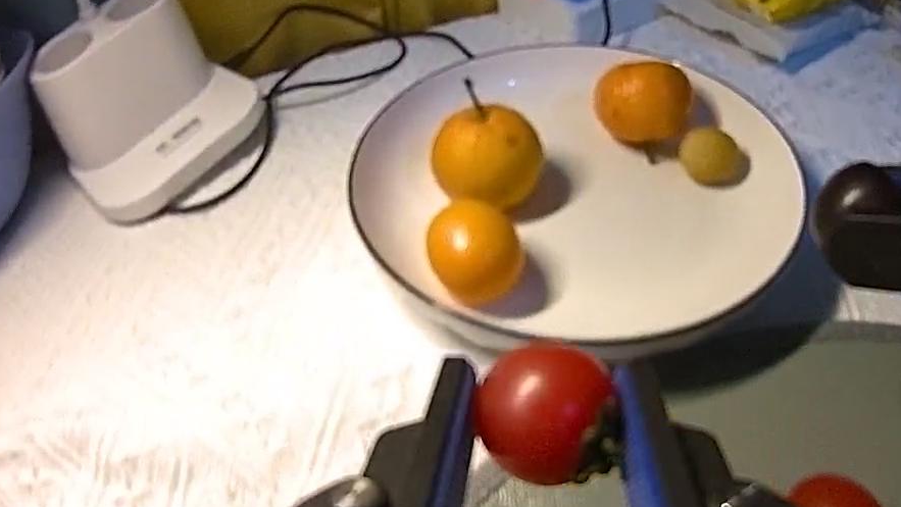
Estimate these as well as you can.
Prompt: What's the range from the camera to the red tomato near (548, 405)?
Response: ~10 centimeters.

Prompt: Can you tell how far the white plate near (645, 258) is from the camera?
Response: ~23 centimeters.

